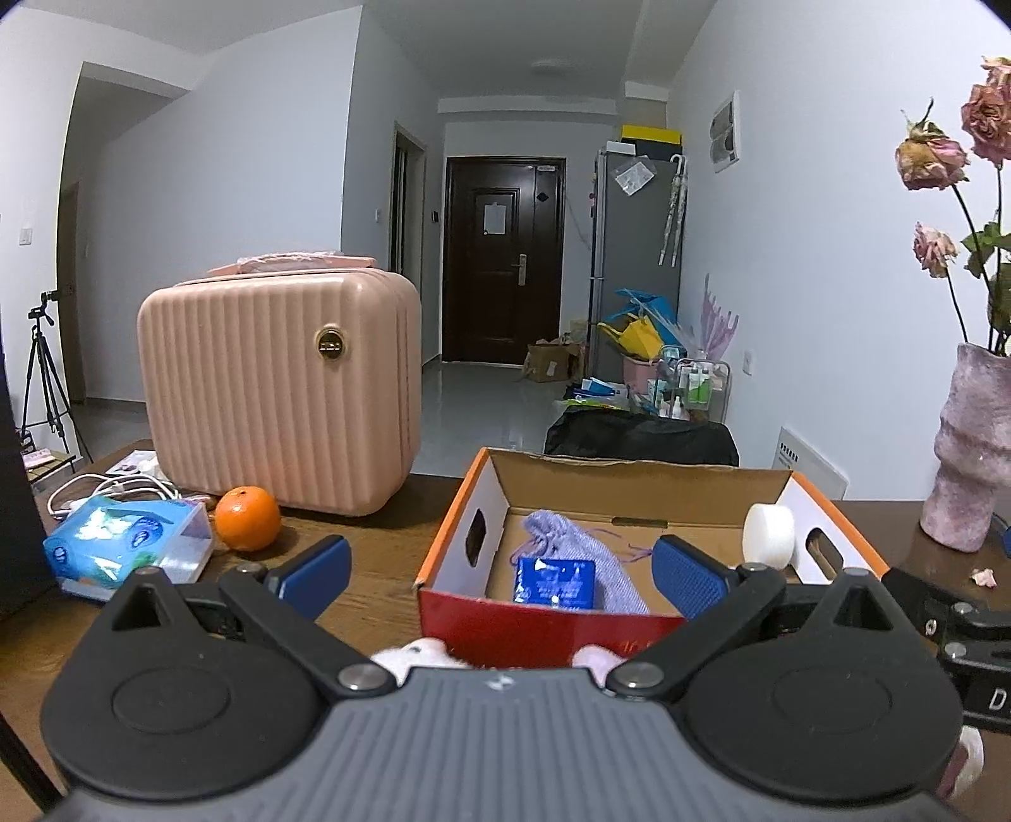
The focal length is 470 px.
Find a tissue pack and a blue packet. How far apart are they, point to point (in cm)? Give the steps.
Tissue pack: at (107, 537), depth ≈ 27.7 cm
Blue packet: at (556, 583), depth ≈ 29.2 cm
Gap across the image ≈ 35.9 cm
Depth gap = 29.2 - 27.7 = 1.5 cm
Total distance = sqrt(gap across the image^2 + depth gap^2) = sqrt(35.9^2 + 1.5^2) = 35.9 cm
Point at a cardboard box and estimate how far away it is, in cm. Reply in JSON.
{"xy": [626, 503], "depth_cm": 46.9}
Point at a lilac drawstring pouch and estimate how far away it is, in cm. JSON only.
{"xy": [556, 537], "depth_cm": 38.4}
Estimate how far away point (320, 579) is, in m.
0.118
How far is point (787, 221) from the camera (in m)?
1.288
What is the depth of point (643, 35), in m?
2.150
